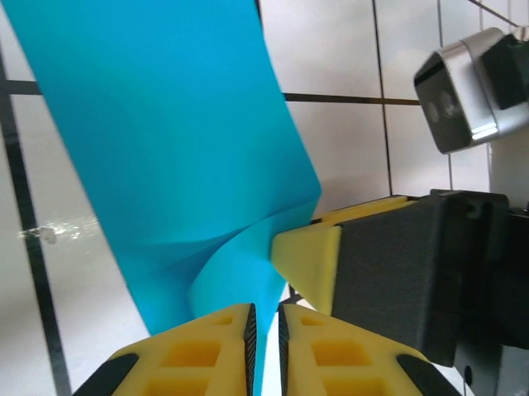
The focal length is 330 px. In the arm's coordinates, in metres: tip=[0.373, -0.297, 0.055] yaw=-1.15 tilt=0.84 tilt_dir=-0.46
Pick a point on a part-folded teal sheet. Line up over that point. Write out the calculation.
Part-folded teal sheet: at (160, 90)
Going straight down, the gripper lands at: (191, 289)
Gap right in the picture: about -0.014 m
Gap up in the picture: about 0.075 m
Picture right, in the arm's axes = (cos(yaw), sin(yaw)) = (cos(-1.15), sin(-1.15)) = (0.408, -0.913)
Picture up, in the arm's axes = (-sin(yaw), cos(yaw)) = (0.913, 0.408)
Move = gap right * picture right + gap up * picture up = -0.014 * (0.408, -0.913) + 0.075 * (0.913, 0.408) = (0.063, 0.043) m
Goal = tip + move = (0.373, -0.297) + (0.063, 0.043) = (0.436, -0.254) m
Distance to move = sqrt(0.063^2 + 0.043^2) = 0.076 m
Lined up before the move (within 0.02 m)? 0.076 >= 0.02, so no
